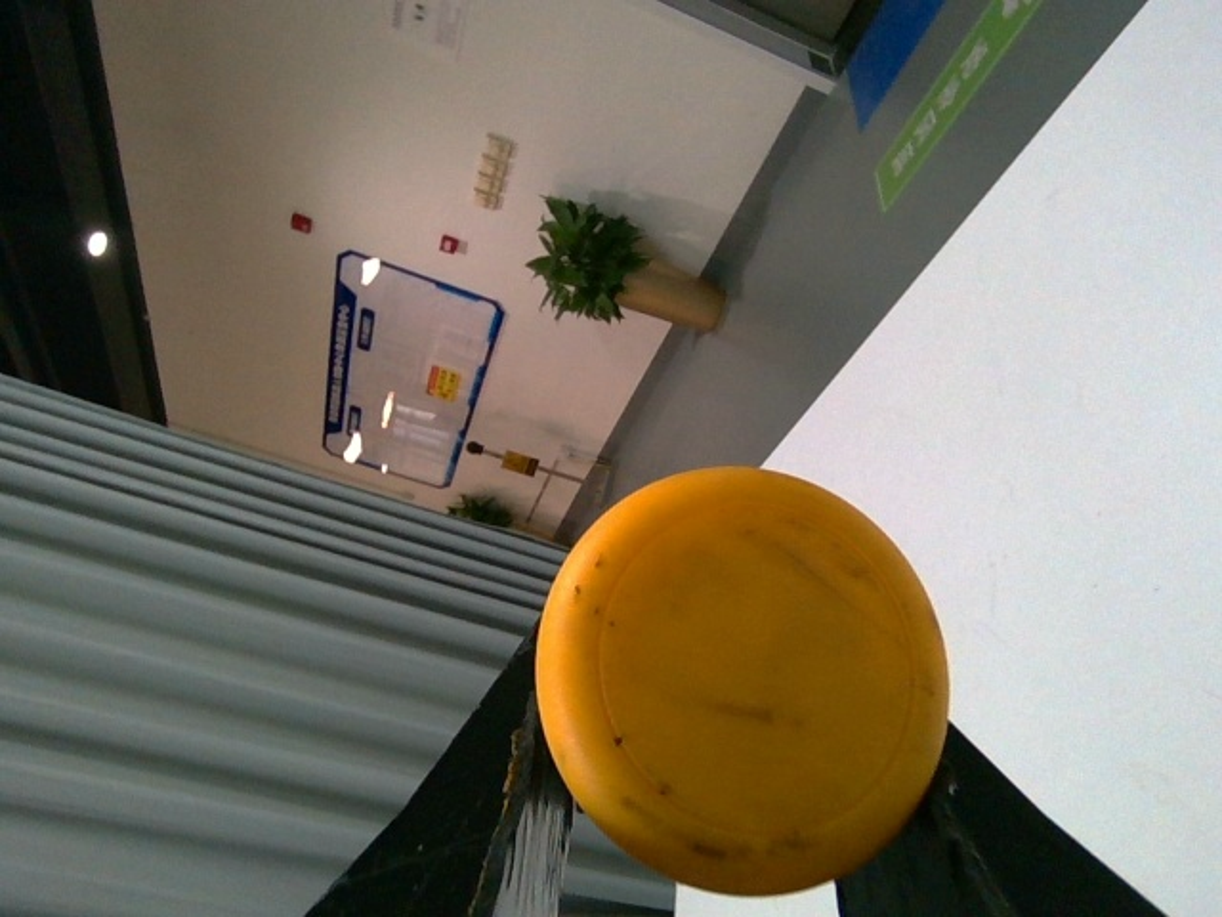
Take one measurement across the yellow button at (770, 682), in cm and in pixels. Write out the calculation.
True size ≈ 3.9 cm
Edges: (535, 682), (948, 682)
Size in pixels = 948 - 535 = 413 px
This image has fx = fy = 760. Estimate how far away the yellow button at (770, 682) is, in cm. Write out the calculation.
Depth = focal length * true size / size in pixels = 760 * 3.9 / 413 = 7.2 cm
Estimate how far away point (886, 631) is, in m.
0.071
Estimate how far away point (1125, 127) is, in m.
0.411
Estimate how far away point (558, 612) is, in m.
0.073
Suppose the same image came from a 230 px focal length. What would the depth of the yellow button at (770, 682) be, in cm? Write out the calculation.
Depth = focal length * true size / size in pixels = 230 * 3.9 / 413 = 2.2 cm
